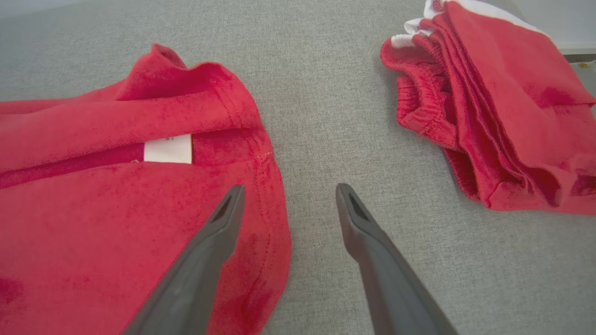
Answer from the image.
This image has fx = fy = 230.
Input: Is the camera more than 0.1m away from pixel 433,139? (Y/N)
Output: Y
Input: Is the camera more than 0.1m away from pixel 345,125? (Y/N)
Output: Y
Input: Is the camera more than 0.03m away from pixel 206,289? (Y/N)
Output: Y
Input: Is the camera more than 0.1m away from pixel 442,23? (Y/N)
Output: Y
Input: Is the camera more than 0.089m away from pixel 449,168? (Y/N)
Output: Y
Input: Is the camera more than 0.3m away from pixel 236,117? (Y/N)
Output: N
